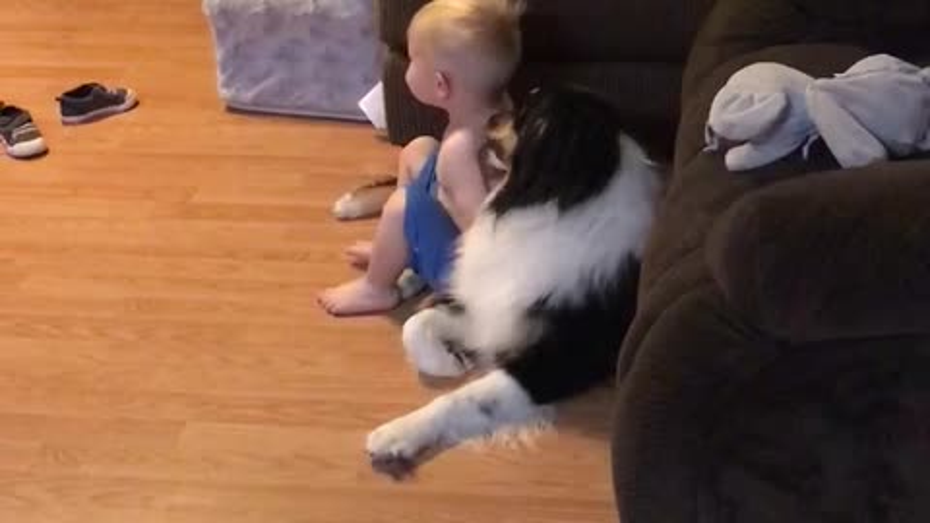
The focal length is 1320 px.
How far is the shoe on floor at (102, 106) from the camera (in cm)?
290.4
